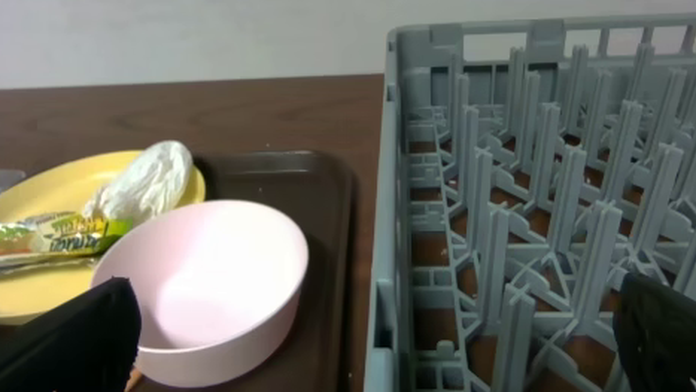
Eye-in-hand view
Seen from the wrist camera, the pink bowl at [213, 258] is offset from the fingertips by 101 mm to the left.
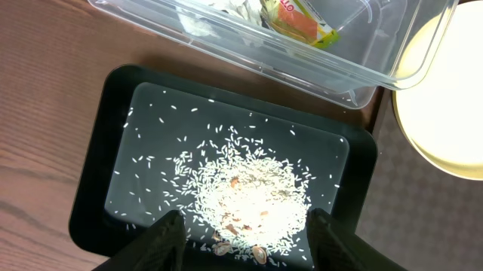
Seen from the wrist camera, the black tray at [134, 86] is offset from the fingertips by 117 mm to the left.
